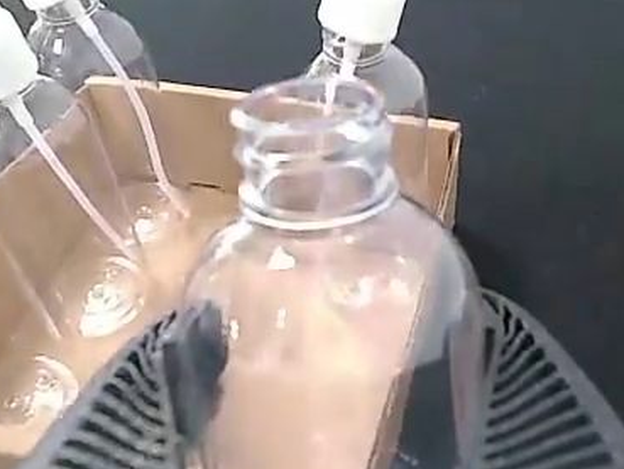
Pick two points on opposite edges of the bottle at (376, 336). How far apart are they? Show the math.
Actual size ≈ 3.8 cm
Edge pixels: (217, 336), (482, 336)
Size in the image = 482 − 217 = 265 px
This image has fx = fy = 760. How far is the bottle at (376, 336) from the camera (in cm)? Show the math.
Depth = focal length × actual size ÷ size in the image = 760 × 3.8 ÷ 265 = 10.9 cm
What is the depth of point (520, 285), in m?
0.281
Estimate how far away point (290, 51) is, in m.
0.400
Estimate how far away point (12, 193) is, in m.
0.226
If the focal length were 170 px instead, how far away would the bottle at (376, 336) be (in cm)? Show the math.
Depth = focal length × actual size ÷ size in the image = 170 × 3.8 ÷ 265 = 2.4 cm
